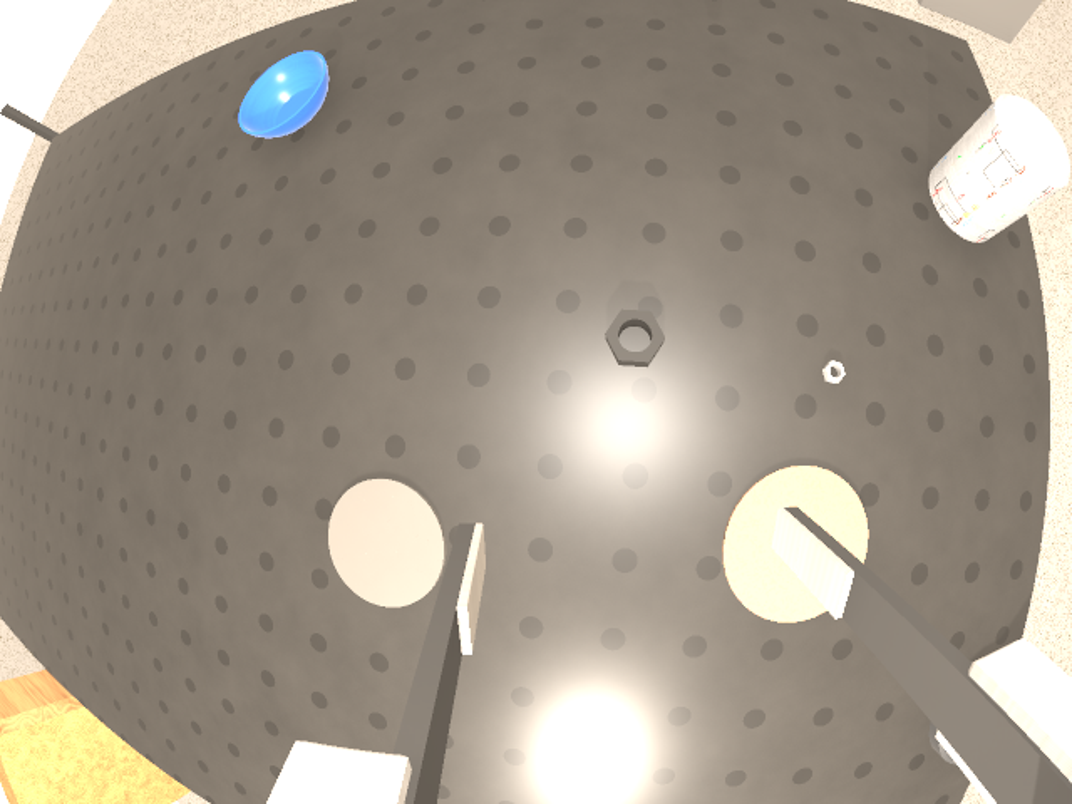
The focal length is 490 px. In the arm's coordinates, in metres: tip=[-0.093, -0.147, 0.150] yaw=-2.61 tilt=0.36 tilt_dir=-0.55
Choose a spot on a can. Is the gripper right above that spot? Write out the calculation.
Can: at (999, 170)
Going straight down, the gripper lands at: (627, 486)
Gap right in the image ≈ 0.265 m
Gap up in the image ≈ 0.186 m
Image right, in the arm's axes = (cos(yaw), sin(yaw)) = (cos(-2.61), sin(-2.61)) = (-0.862, -0.507)
Image up, in the arm's axes = (-sin(yaw), cos(yaw)) = (0.507, -0.862)
Move = gap right × image right + gap up × image up = 0.265 × (-0.862, -0.507) + 0.186 × (0.507, -0.862) = (-0.134, -0.295) m
Goal = tip + move = (-0.093, -0.147) + (-0.134, -0.295) = (-0.227, -0.442) m
Length of the move = √((-0.134)² + (-0.295)²) = 0.324 m
Lined up (within 0.02 m)? 0.324 ≥ 0.02, so no
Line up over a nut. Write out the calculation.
Nut: at (640, 322)
Going straight down, the gripper lands at: (627, 486)
Gap right in the image ≈ 0.012 m
Gap up in the image ≈ 0.101 m
Image right, in the arm's axes = (cos(yaw), sin(yaw)) = (cos(-2.61), sin(-2.61)) = (-0.862, -0.507)
Image up, in the arm's axes = (-sin(yaw), cos(yaw)) = (0.507, -0.862)
Move = gap right × image right + gap up × image up = 0.012 × (-0.862, -0.507) + 0.101 × (0.507, -0.862) = (0.041, -0.093) m
Goal = tip + move = (-0.093, -0.147) + (0.041, -0.093) = (-0.052, -0.240) m
Length of the move = √(0.041² + (-0.093)²) = 0.102 m
Lined up before moving (within 0.02 m)? 0.102 ≥ 0.02, so no
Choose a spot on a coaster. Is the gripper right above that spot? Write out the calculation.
Coaster: at (754, 535)
Going straight down, the gripper lands at: (627, 486)
Gap right in the image ≈ 0.080 m
Gap up in the image ≈ -0.033 m
Image right, in the arm's axes = (cos(yaw), sin(yaw)) = (cos(-2.61), sin(-2.61)) = (-0.862, -0.507)
Image up, in the arm's axes = (-sin(yaw), cos(yaw)) = (0.507, -0.862)
Move = gap right × image right + gap up × image up = 0.080 × (-0.862, -0.507) + (-0.033) × (0.507, -0.862) = (-0.086, -0.012) m
Goal = tip + move = (-0.093, -0.147) + (-0.086, -0.012) = (-0.179, -0.159) m
Length of the move = √((-0.086)² + (-0.012)²) = 0.087 m
Lined up (within 0.02 m)? 0.087 ≥ 0.02, so no
